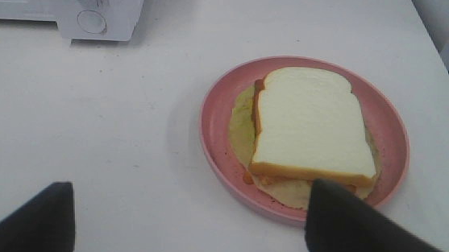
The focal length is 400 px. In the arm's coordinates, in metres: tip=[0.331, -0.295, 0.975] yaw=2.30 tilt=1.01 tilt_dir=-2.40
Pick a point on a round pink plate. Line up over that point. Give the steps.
Round pink plate: at (215, 121)
Going straight down, the gripper lands: below the image
Error right in the image ≈ 0.030 m
Error up in the image ≈ 0.206 m
Image right, in the arm's axes = (cos(yaw), sin(yaw)) = (cos(2.30), sin(2.30)) = (-0.666, 0.746)
Image up, in the arm's axes = (-sin(yaw), cos(yaw)) = (-0.746, -0.666)
Move = error right × image right + error up × image up = 0.030 × (-0.666, 0.746) + 0.206 × (-0.746, -0.666) = (-0.174, -0.115) m
New position = tip + move = (0.331, -0.295) + (-0.174, -0.115) = (0.157, -0.410) m
Length of the move = √((-0.174)² + (-0.115)²) = 0.209 m
Lined up already (within 0.02 m)? 0.209 ≥ 0.02, so no
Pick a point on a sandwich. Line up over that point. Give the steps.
Sandwich: at (312, 125)
Going straight down, the gripper lands: below the image
Error right in the image ≈ 0.121 m
Error up in the image ≈ 0.174 m
Image right, in the arm's axes = (cos(yaw), sin(yaw)) = (cos(2.30), sin(2.30)) = (-0.666, 0.746)
Image up, in the arm's axes = (-sin(yaw), cos(yaw)) = (-0.746, -0.666)
Move = error right × image right + error up × image up = 0.121 × (-0.666, 0.746) + 0.174 × (-0.746, -0.666) = (-0.210, -0.026) m
New position = tip + move = (0.331, -0.295) + (-0.210, -0.026) = (0.121, -0.321) m
Length of the move = √((-0.210)² + (-0.026)²) = 0.212 m
Lined up already (within 0.02 m)? 0.212 ≥ 0.02, so no
